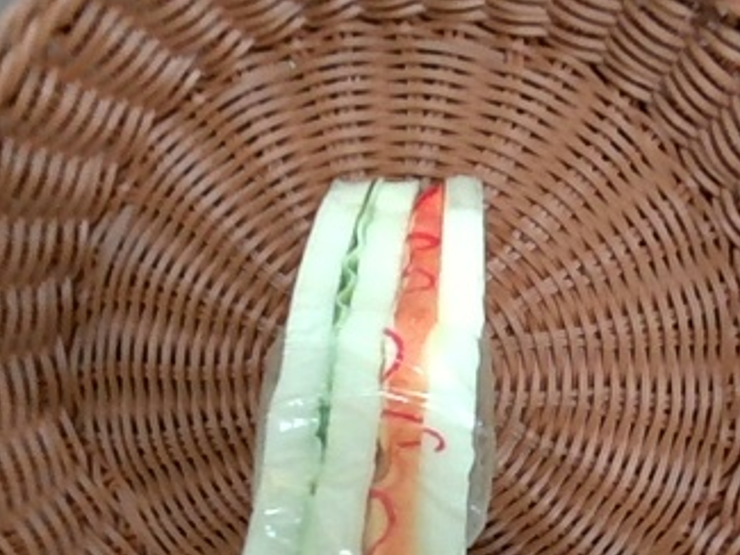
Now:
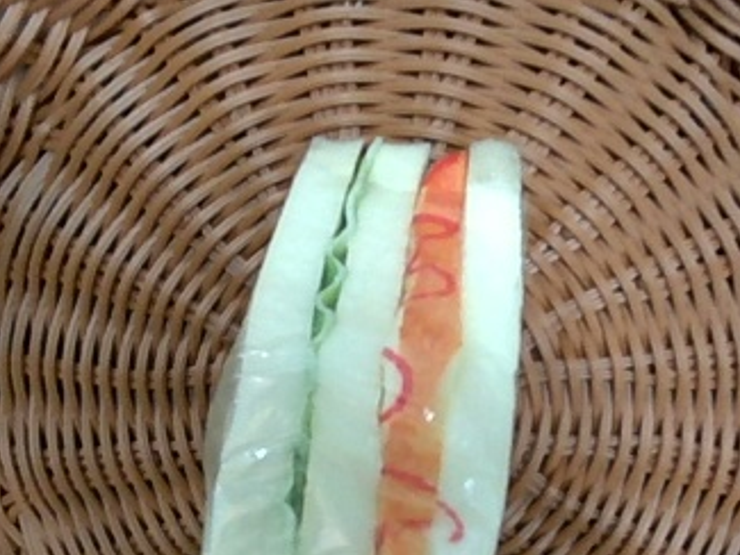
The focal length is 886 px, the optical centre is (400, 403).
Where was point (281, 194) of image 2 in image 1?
[308, 224]
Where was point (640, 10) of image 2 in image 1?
[568, 68]
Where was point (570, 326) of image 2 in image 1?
[533, 307]
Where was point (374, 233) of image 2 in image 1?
[377, 247]
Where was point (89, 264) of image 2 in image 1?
[165, 288]
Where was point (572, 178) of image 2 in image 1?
[526, 196]
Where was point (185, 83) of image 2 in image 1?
[231, 145]
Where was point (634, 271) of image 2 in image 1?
[578, 262]
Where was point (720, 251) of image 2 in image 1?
[642, 243]
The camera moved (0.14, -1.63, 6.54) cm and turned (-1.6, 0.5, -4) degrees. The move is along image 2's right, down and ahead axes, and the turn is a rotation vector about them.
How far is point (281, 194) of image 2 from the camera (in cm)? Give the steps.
Match in image 1: (308, 224)
Lens distortion: small
Corrected for the turn = (308, 224) rotated by (1.6, -0.5, 4) degrees = (313, 192)
Shift in x = 313 - 281 = 32 px
Pixels from centre = 313 - 400 = -87 px
Depth = (focal length * move right - pixels from centre * move ahead) / shift = (886 * 0.14 - (-87) * 6.54) / 32 = (124.04 - (-568.98)) / 32 = 693.02 / 32 = 21.7 cm
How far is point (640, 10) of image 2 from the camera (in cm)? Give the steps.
Match in image 1: (568, 68)
Lens distortion: small
Corrected for the turn = (568, 68) rotated by (1.6, -0.5, 4) degrees = (586, 52)
Shift in x = 586 - 640 = -54 px
Pixels from centre = 586 - 400 = 186 px
Depth = (focal length * move right - pixels from centre * move ahead) / shift = (886 * 0.14 - 186 * 6.54) / (-54) = (124.04 - 1216.44) / (-54) = -1092.4 / (-54) = 20.2 cm
